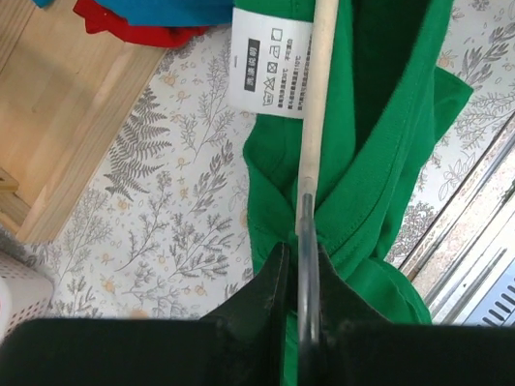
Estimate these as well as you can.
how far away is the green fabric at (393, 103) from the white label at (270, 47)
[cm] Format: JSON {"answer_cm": 4.7}
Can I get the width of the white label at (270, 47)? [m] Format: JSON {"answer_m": 0.024}
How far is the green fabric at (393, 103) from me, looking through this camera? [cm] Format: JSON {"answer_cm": 13.2}
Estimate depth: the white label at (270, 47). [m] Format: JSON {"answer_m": 0.115}
